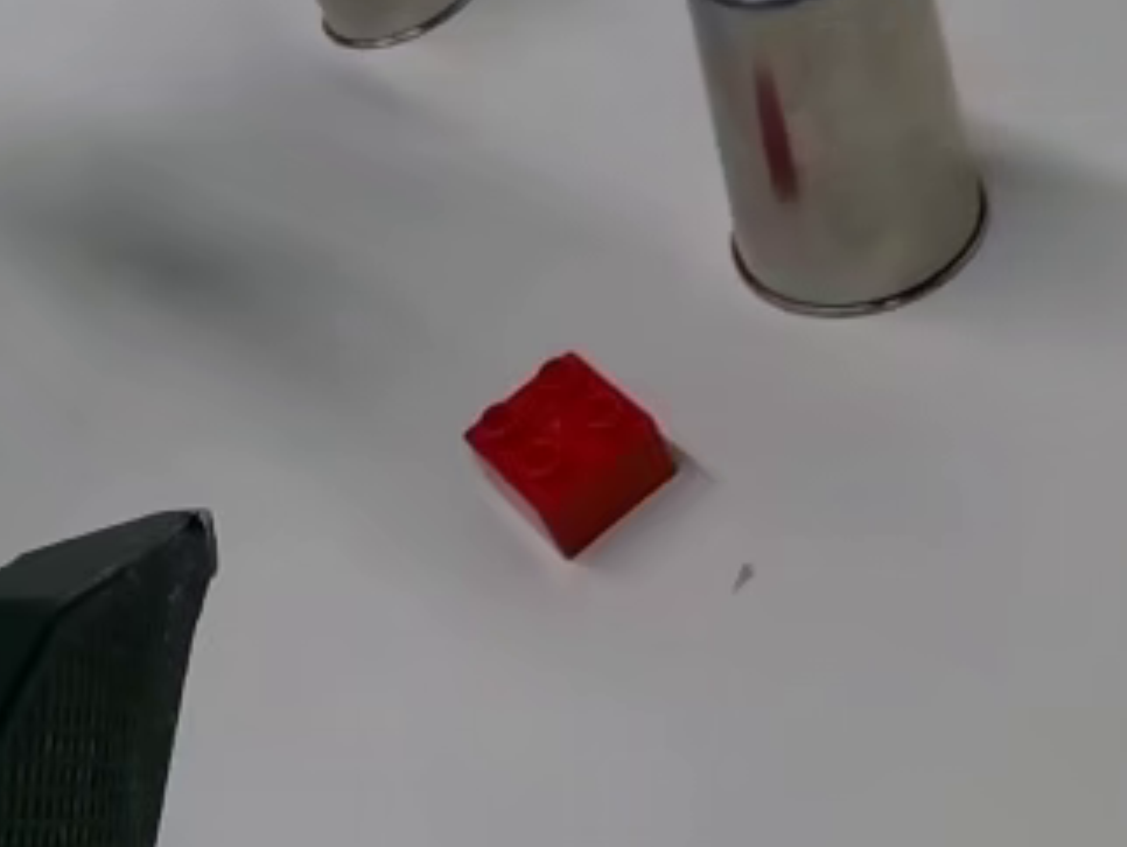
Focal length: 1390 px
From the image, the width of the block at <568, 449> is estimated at 0.03 meters.
